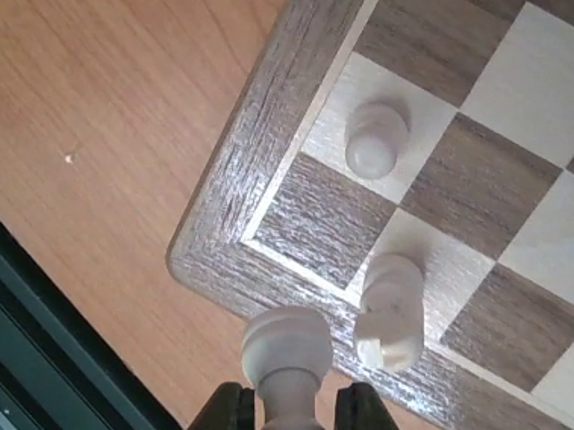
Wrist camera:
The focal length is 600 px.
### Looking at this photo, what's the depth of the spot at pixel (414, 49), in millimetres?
About 146 millimetres.

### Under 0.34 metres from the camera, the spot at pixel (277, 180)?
Yes.

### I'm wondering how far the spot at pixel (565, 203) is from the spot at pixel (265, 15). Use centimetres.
About 10 centimetres.

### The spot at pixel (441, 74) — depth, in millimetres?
About 147 millimetres.

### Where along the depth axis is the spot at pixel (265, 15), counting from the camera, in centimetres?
About 18 centimetres.

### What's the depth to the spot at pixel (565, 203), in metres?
About 0.15 metres.

